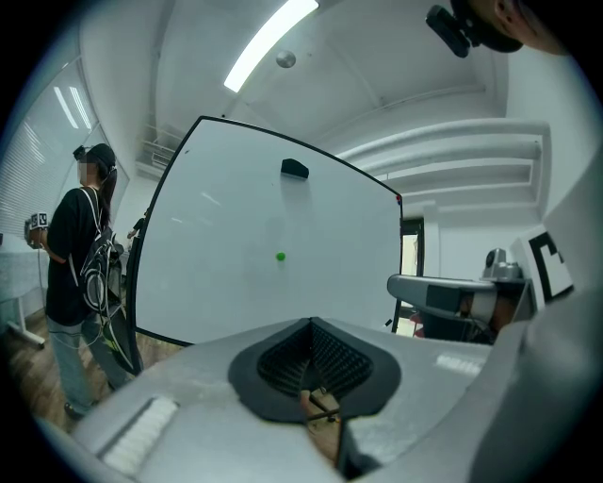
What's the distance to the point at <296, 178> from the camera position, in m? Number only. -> 0.562
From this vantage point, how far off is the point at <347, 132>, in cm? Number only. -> 164.2
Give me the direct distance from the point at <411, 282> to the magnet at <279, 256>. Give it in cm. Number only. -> 43.7
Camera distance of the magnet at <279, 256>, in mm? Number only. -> 502
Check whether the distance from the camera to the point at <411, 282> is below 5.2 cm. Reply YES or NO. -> NO
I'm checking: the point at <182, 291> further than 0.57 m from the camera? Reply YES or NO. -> NO
